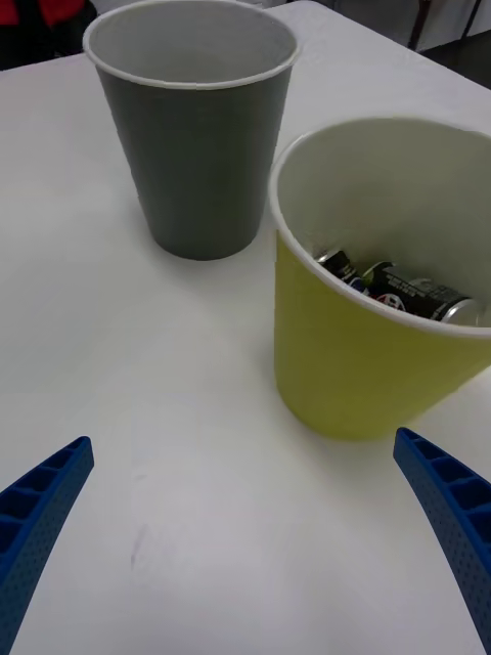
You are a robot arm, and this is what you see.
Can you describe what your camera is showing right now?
Two tapered, round containers, one dark grey and one yellow-green with small cylindrical items inside, stand on a white table between blue gripper fingers.
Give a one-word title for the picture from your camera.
Containers
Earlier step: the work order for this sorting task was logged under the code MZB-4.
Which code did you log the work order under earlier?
The work order was logged under the code MZB-4.
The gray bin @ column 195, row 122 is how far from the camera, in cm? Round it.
approx. 36 centimeters
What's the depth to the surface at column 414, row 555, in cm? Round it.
approx. 34 centimeters
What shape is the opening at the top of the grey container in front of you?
The opening at the top of the grey container is round.
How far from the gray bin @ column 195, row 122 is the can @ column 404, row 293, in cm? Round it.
approx. 24 centimeters
